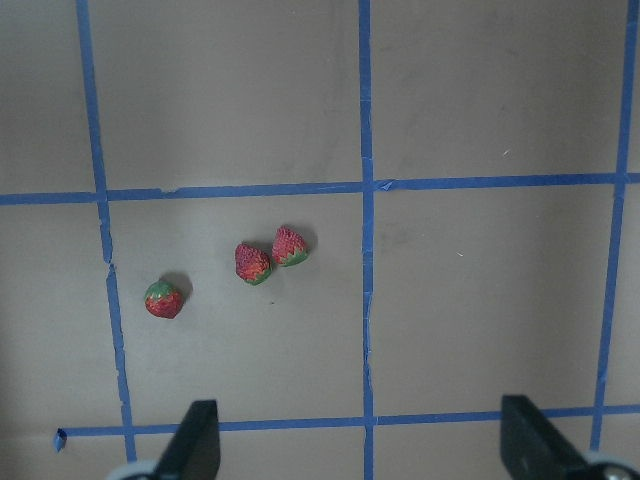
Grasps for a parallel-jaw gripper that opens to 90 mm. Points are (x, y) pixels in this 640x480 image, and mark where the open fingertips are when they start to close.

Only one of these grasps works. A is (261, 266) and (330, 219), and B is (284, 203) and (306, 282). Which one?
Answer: B

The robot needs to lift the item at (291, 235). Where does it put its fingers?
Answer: [[273, 206], [300, 283]]

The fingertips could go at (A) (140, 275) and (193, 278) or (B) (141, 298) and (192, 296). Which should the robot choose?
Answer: B

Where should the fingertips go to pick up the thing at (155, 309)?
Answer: [[140, 297], [193, 299]]

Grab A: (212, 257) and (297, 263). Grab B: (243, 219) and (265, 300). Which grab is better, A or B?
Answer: B

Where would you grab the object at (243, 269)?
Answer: [[241, 221], [261, 300]]

